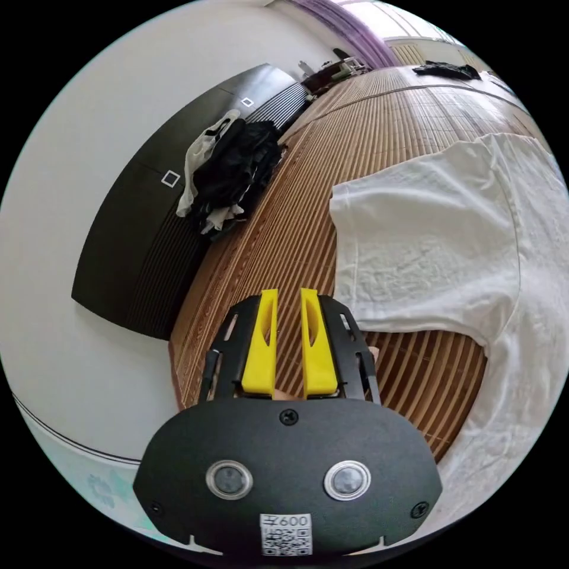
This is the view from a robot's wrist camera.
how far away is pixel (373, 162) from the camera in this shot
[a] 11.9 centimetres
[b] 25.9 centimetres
b
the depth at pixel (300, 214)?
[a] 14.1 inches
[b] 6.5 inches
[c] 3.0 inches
a
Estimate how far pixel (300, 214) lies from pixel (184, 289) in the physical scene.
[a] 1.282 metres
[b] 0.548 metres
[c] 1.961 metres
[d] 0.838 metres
d
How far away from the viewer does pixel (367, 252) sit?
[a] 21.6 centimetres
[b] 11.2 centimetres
a
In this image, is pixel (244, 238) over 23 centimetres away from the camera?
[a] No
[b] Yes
b
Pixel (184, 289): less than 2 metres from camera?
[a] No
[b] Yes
b
